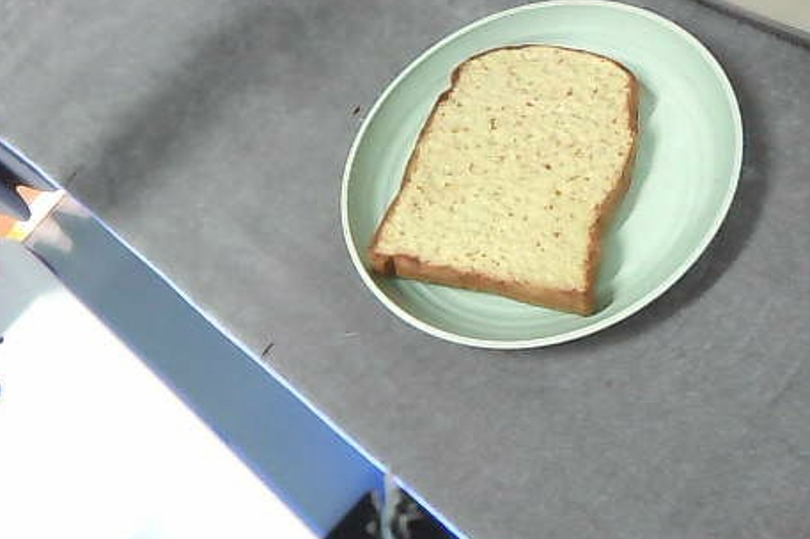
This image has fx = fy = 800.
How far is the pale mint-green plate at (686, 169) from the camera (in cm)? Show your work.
Real size: about 19.9 cm
Opposite edges: (356, 267), (727, 82)
Size in pixels = sqrt((727 - 356)^2 + (267 - 82)^2) = 415 px
Depth = focal length * real size / size in pixels = 800 * 19.9 / 415 = 38.4 cm
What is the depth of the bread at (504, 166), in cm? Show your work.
Real size: about 11.2 cm
Opposite edges: (415, 148), (625, 191)
Size in pixels = sqrt((625 - 415)^2 + (191 - 148)^2) = 214 px
Depth = focal length * real size / size in pixels = 800 * 11.2 / 214 = 41.9 cm
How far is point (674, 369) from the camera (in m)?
0.36
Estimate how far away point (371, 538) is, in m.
0.11
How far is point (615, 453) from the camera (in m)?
0.36
